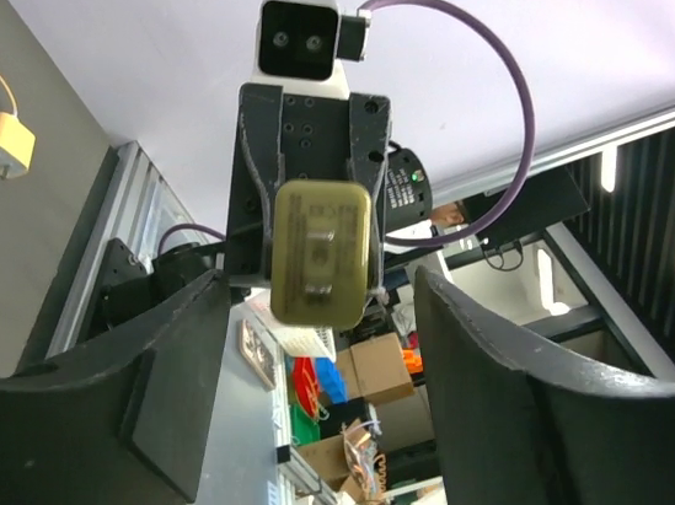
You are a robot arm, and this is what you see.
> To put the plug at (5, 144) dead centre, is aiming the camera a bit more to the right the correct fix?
No.
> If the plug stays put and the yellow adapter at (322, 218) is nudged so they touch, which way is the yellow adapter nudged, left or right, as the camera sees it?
Left.
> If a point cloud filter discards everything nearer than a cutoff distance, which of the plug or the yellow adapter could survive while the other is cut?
The plug.
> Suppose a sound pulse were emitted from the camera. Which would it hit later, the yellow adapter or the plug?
The plug.
